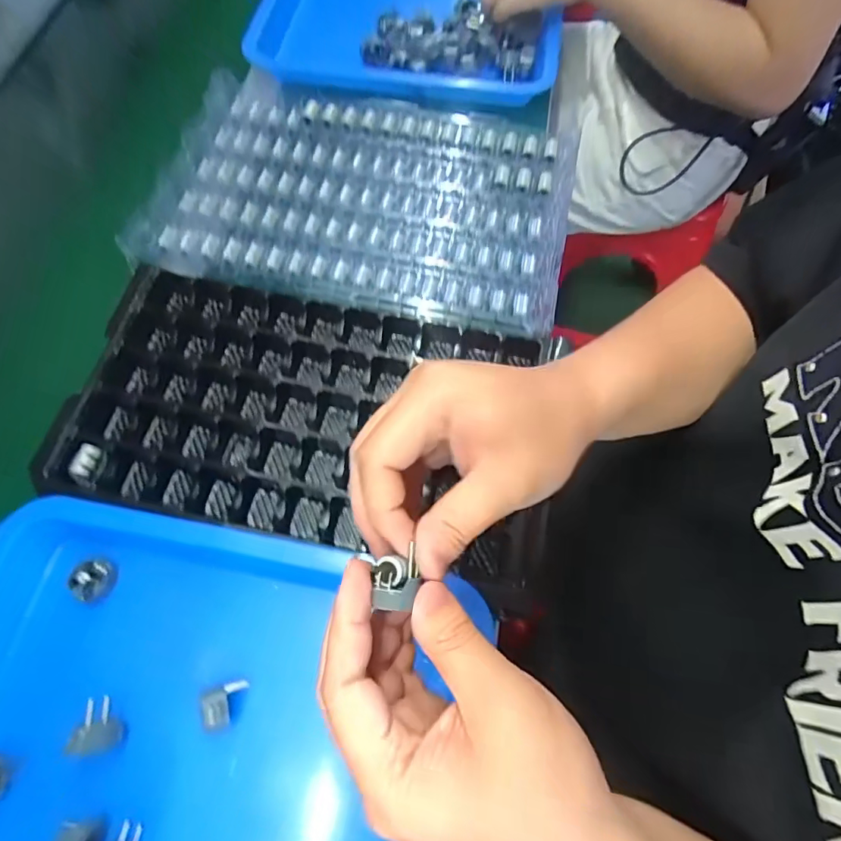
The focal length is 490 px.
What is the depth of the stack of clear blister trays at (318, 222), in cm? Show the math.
Edges: (157, 180), (562, 250)
Physical size ≈ 38.6 cm
Size in the image = √((562 - 157)² + (250 - 180)²) = 411 px
Distance from the camera = focal length × physical size / size in the image = 490 × 38.6 / 411 = 46.0 cm
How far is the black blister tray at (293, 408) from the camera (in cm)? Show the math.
Edges: (69, 398), (544, 523)
Physical size ≈ 37.6 cm
Size in the image = √((544 - 69)² + (523 - 398)²) = 491 px
Distance from the camera = focal length × physical size / size in the image = 490 × 37.6 / 491 = 37.5 cm
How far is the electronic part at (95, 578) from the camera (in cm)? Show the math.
Edges: (67, 580), (116, 579)
Physical size ≈ 3.3 cm
Size in the image = √((116 - 67)² + (580 - 579)²) = 49 px
Distance from the camera = focal length × physical size / size in the image = 490 × 3.3 / 49 = 33.0 cm
